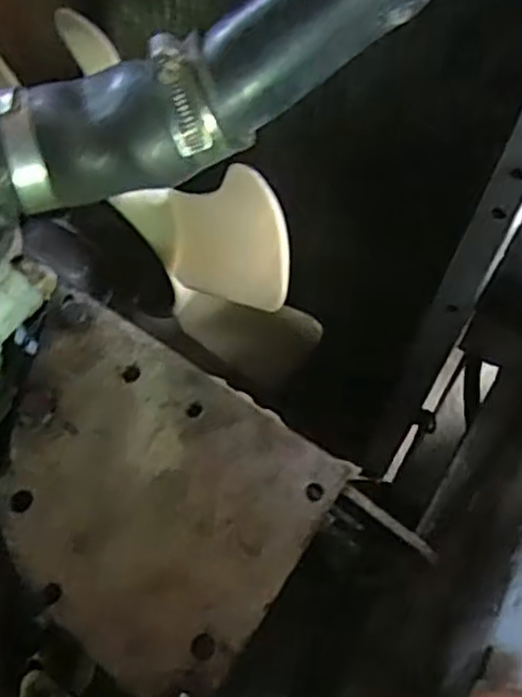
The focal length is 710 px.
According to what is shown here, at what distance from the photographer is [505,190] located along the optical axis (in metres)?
0.42

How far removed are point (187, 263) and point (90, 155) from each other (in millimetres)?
208

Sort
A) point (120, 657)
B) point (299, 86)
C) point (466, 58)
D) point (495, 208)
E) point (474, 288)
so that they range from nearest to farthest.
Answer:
1. point (299, 86)
2. point (120, 657)
3. point (466, 58)
4. point (495, 208)
5. point (474, 288)

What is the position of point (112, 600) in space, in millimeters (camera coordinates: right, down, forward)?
(-70, 118, 357)

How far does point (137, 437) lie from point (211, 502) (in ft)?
0.17

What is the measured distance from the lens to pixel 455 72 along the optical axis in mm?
398

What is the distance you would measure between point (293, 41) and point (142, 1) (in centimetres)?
26.2

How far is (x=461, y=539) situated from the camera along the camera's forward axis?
0.55 m

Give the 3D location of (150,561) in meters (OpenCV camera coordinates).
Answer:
(-0.054, 0.102, 0.365)

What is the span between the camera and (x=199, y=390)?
1.326ft

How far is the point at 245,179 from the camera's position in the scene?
0.44 m

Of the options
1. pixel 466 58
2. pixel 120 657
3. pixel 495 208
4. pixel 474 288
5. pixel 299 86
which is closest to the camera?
pixel 299 86

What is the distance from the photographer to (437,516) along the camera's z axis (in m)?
0.57

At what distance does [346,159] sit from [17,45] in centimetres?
32.5

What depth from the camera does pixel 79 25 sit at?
418mm

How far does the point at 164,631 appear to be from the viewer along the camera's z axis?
13.89 inches

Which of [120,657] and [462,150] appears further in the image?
[462,150]

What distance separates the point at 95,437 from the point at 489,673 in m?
0.24

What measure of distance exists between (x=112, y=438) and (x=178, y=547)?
0.07 meters

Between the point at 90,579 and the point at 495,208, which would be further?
the point at 495,208

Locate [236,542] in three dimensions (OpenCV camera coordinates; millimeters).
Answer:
(-12, 95, 369)

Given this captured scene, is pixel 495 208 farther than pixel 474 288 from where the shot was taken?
No

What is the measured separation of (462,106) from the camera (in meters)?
0.42
